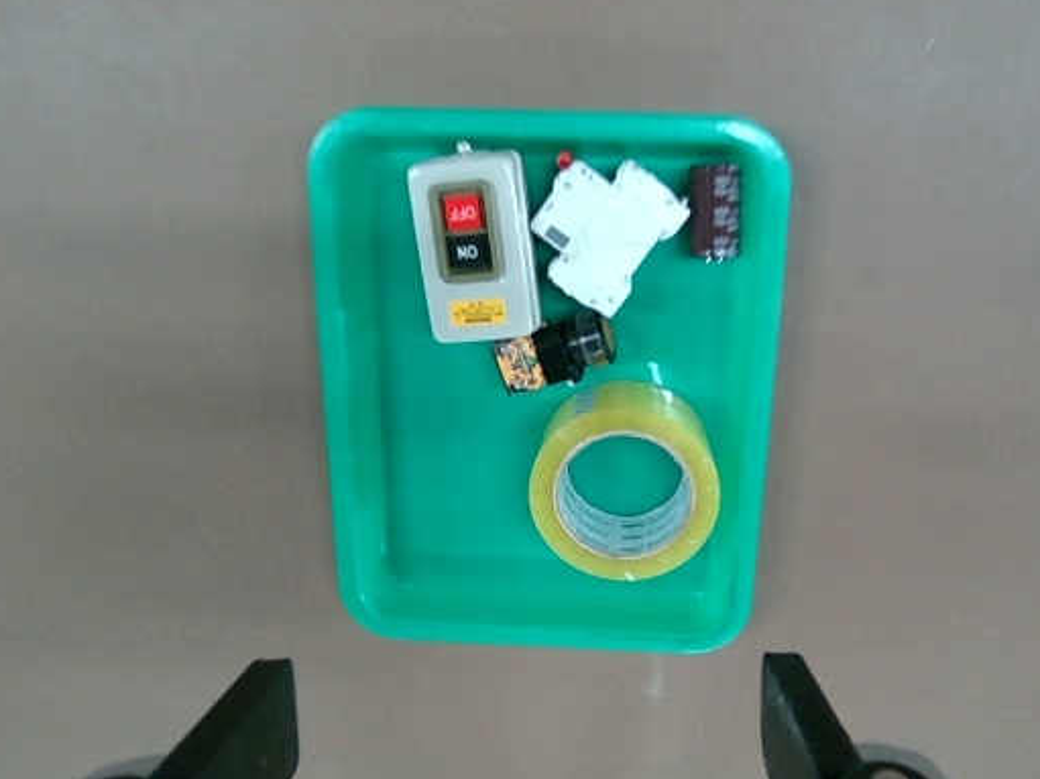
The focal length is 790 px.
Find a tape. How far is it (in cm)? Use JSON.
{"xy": [609, 546], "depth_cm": 47.6}
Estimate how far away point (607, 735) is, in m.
0.567
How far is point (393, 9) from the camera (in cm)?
42.8
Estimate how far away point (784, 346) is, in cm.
47.5
